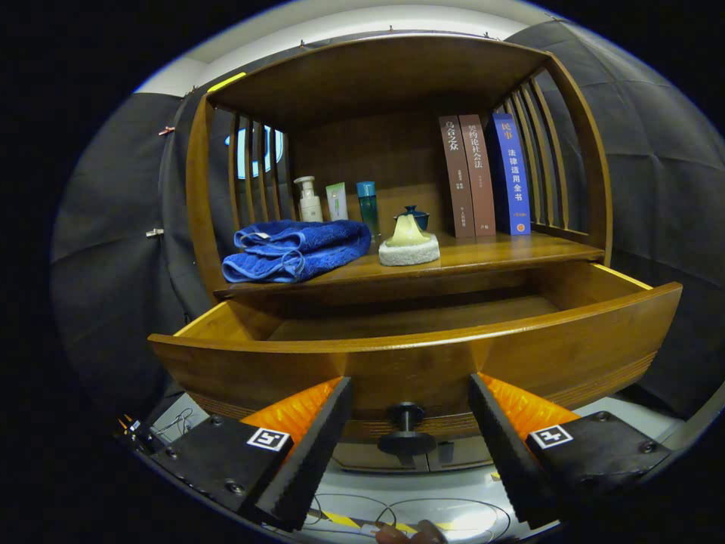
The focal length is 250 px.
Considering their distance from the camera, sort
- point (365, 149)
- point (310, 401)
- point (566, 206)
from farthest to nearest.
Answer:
1. point (365, 149)
2. point (566, 206)
3. point (310, 401)

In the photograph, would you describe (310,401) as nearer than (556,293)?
Yes

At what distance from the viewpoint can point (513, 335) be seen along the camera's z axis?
10.9cm

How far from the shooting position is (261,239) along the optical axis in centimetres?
34.2

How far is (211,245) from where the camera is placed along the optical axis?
1.025 ft

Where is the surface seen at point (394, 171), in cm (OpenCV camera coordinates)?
(6.6, -27.5, 54.0)

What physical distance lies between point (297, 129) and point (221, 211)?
605 millimetres

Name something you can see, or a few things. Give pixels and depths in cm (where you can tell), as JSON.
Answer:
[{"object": "countertop", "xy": [495, 252], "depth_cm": 26.2}, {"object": "wooden drawer", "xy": [526, 355], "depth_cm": 11.0}, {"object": "small dark pot", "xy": [418, 217]}, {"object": "tube", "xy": [337, 201], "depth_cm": 49.4}, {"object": "folded blue towel", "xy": [297, 250], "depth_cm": 26.2}, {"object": "light floor", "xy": [405, 517]}]

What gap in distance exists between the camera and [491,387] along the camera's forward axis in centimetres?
10.1

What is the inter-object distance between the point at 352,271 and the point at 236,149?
35.9 cm

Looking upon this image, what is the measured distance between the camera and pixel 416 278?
249 millimetres

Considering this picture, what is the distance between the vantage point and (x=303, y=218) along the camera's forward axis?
511mm

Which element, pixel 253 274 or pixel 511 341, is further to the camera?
pixel 253 274

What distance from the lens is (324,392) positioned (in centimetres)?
11.9

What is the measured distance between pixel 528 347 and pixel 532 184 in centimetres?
39.5

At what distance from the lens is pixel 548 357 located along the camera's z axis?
0.108 meters

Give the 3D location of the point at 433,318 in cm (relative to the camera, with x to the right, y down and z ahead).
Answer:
(10.4, 7.9, 34.9)

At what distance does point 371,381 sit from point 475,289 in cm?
34.7
